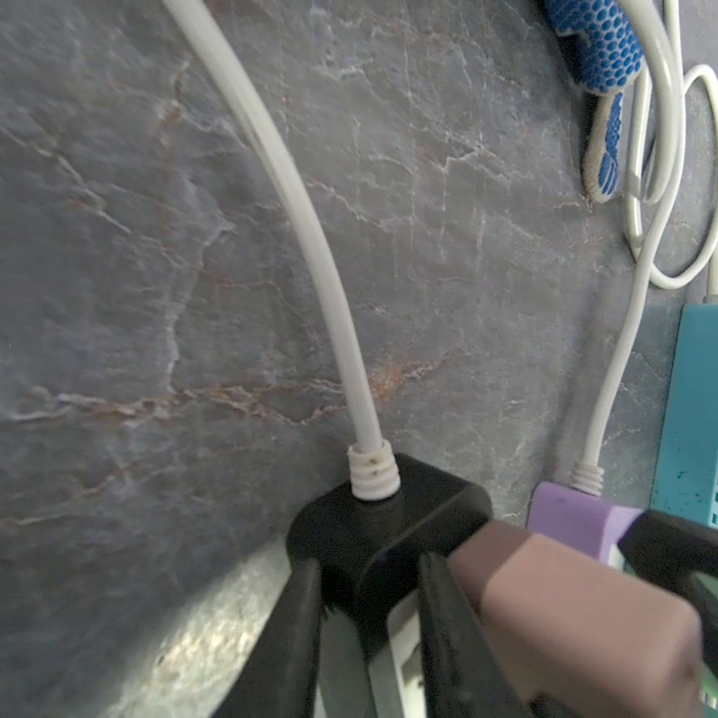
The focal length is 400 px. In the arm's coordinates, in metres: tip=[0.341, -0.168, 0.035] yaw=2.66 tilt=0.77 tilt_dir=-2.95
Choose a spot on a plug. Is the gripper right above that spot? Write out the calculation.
Plug: at (575, 621)
Going straight down, the gripper lands at: (358, 586)
Error right in the picture ~ 0.022 m
Error up in the picture ~ 0.003 m
Picture right, in the arm's axes = (cos(yaw), sin(yaw)) = (cos(2.66), sin(2.66)) = (-0.886, 0.463)
Picture up, in the arm's axes = (-sin(yaw), cos(yaw)) = (-0.463, -0.886)
Move = error right * picture right + error up * picture up = 0.022 * (-0.886, 0.463) + 0.003 * (-0.463, -0.886) = (-0.021, 0.008) m
Goal = tip + move = (0.341, -0.168) + (-0.021, 0.008) = (0.320, -0.160) m
Length of the move = sqrt((-0.021)**2 + 0.008**2) = 0.022 m
Lined up (within 0.02 m)? 0.022 >= 0.02, so no
